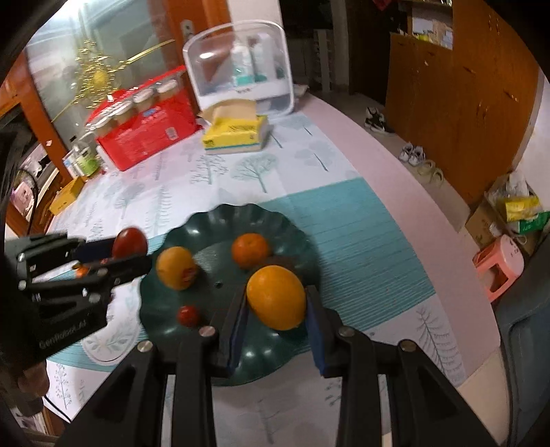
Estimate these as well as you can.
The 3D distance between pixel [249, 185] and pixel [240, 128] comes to 141 millimeters.
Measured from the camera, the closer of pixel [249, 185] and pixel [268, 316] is pixel [268, 316].
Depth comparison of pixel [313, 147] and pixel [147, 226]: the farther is pixel [313, 147].
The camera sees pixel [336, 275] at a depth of 248 millimeters.
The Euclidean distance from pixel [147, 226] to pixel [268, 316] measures 347 millimeters.
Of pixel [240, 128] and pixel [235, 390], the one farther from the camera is pixel [240, 128].
